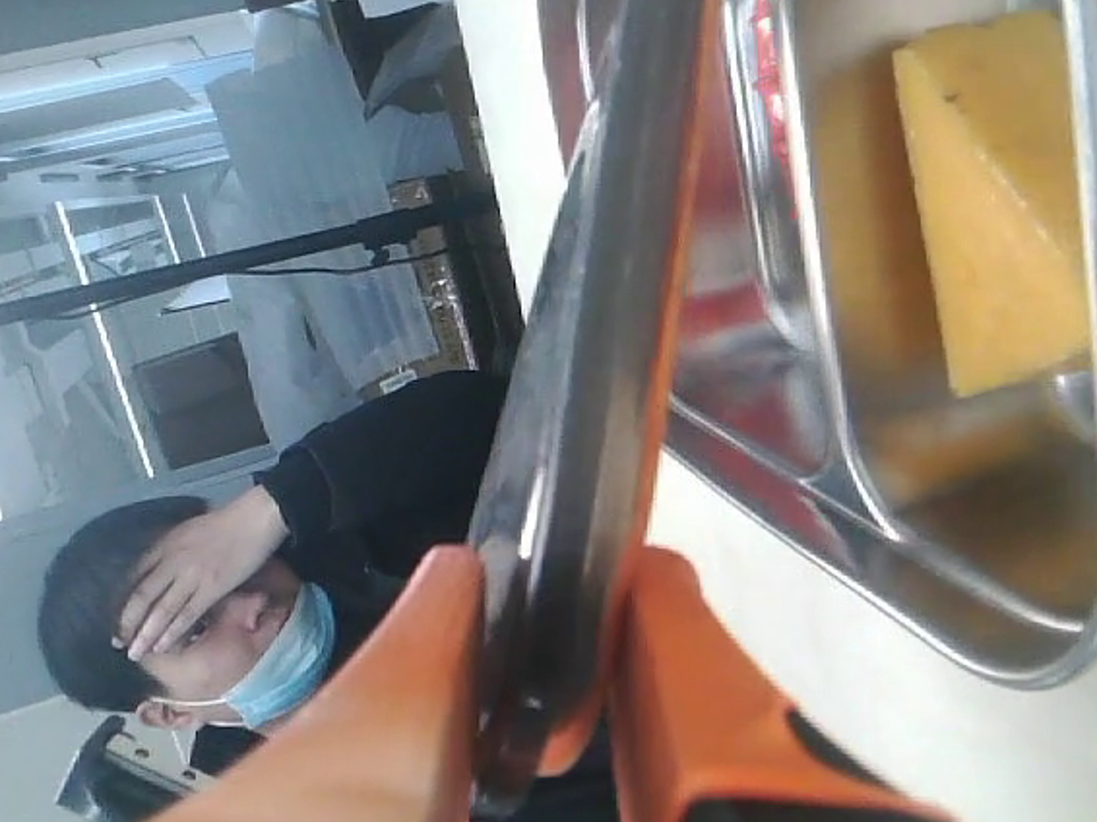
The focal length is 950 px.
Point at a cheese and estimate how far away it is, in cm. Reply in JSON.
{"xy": [1002, 194], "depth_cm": 15.8}
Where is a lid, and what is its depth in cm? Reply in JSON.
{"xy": [605, 326], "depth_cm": 9.2}
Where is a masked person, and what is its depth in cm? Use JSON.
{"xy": [194, 600], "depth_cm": 85.5}
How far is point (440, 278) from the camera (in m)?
1.818
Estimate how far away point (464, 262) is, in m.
1.763
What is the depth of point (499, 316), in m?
1.814
